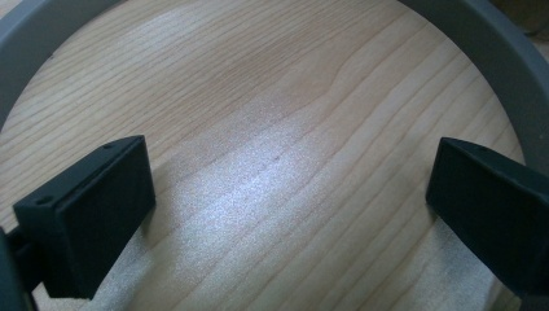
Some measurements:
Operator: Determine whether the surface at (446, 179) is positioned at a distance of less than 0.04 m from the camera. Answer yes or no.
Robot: No.
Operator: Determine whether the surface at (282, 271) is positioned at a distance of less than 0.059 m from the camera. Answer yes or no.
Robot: No.
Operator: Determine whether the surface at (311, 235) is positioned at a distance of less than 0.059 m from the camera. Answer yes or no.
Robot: No.
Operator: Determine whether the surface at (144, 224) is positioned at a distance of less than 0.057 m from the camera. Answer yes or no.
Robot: No.
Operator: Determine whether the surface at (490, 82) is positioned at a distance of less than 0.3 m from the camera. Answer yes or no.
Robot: Yes.
